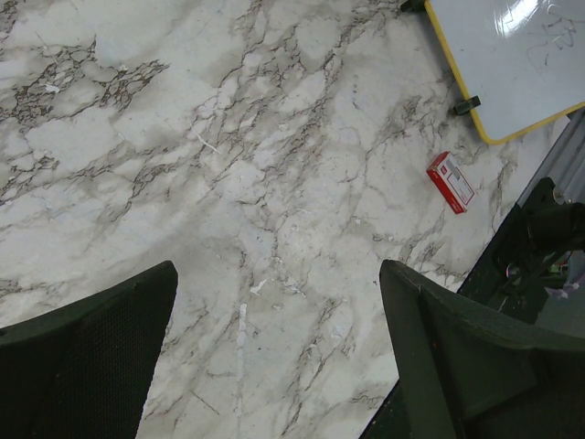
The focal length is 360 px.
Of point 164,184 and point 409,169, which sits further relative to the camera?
point 409,169

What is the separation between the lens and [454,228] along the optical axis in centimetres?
44.3

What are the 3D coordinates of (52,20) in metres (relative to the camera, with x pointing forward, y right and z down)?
(0.274, -0.188, -0.157)

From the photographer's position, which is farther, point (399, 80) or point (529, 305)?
point (529, 305)

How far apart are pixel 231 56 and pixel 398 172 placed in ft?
0.716

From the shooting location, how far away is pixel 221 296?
0.300 meters

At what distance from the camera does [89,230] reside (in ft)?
0.862

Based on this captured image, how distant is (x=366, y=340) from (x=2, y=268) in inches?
12.07

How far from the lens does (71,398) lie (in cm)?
7.8

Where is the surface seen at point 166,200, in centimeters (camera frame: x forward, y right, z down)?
(29.2, -10.5, -1.9)

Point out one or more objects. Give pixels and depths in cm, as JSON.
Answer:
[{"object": "marble-patterned table", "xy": [275, 137], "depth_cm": 34.7}]

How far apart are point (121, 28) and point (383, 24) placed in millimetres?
306

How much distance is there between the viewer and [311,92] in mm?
375

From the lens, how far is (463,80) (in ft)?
1.494

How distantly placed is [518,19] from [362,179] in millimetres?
298

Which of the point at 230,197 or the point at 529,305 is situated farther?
the point at 529,305

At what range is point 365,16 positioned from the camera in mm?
430

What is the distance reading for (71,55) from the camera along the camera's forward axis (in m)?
0.276
